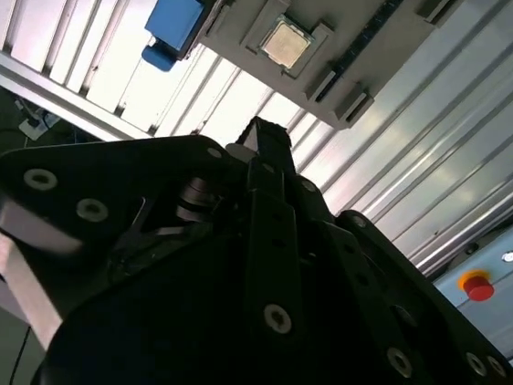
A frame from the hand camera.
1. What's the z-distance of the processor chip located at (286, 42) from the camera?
about 31.7 centimeters
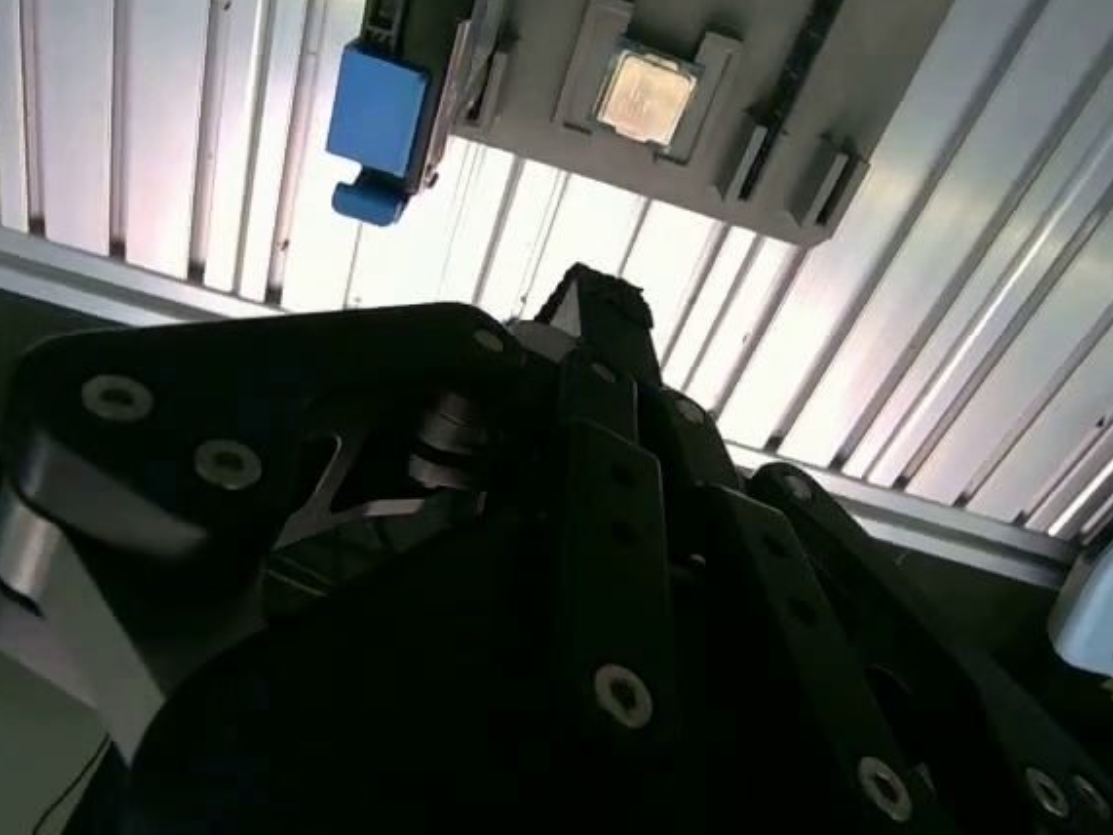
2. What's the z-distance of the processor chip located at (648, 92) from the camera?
about 31.4 centimeters
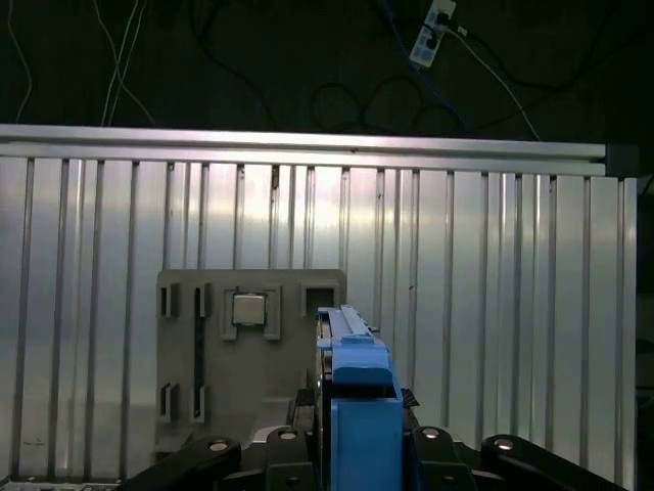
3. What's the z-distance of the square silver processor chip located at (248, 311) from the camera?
about 43.4 centimeters
